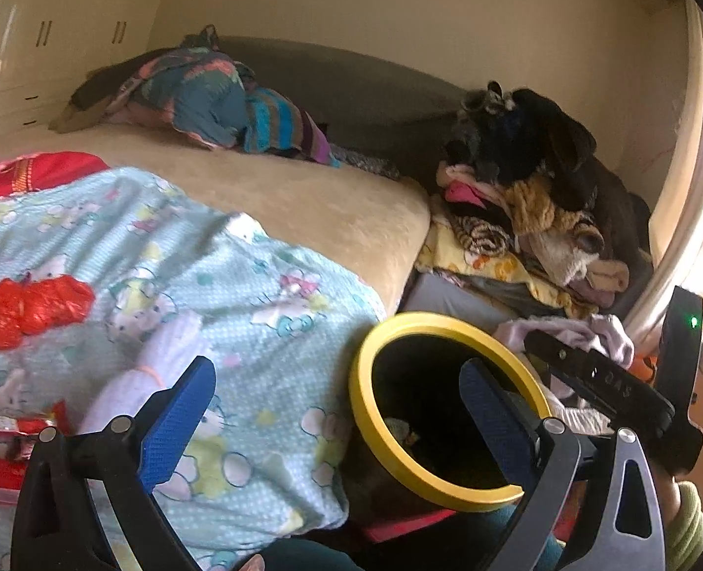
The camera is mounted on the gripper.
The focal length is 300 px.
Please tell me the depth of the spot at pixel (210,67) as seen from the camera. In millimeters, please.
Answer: approx. 790 mm
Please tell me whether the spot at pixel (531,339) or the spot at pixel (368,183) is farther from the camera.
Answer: the spot at pixel (368,183)
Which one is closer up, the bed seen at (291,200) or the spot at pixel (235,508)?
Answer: the spot at pixel (235,508)
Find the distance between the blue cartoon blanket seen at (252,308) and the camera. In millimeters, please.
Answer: approx. 318 mm
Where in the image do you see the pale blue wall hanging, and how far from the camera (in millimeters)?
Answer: no pale blue wall hanging in this image
